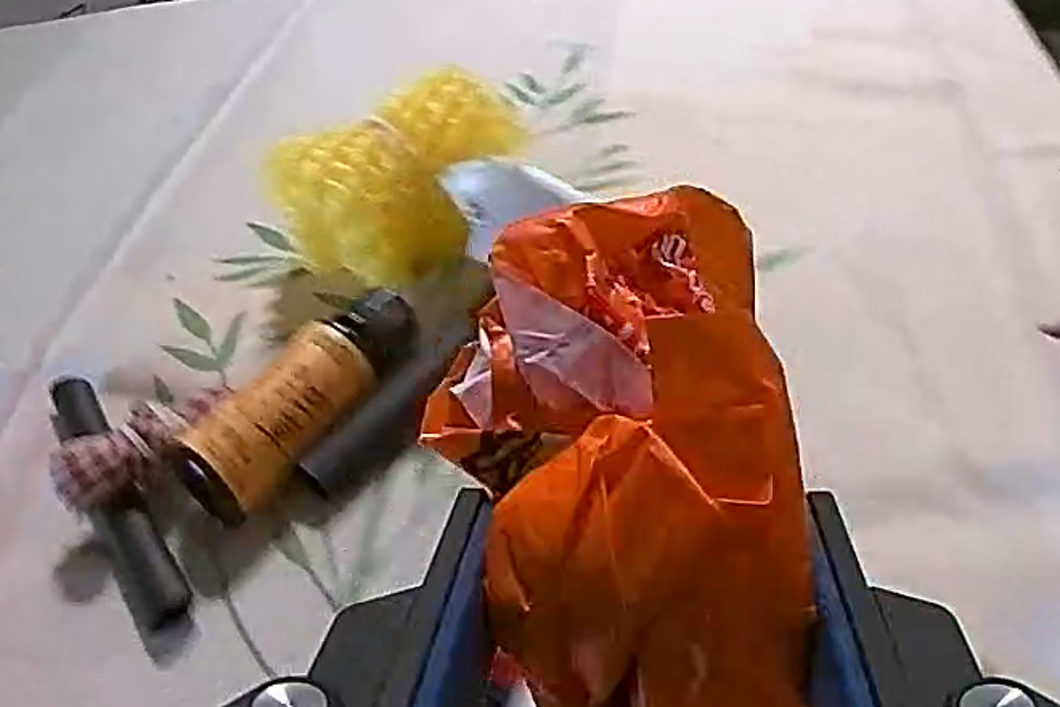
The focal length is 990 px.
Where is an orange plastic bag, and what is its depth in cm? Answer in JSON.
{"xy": [615, 381], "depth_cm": 11.3}
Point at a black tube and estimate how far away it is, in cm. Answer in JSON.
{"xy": [151, 585], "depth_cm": 19.4}
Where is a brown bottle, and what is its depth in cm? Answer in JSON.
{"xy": [241, 447], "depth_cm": 21.0}
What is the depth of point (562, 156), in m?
0.329
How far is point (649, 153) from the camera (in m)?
0.328
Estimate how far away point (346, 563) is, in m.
0.208
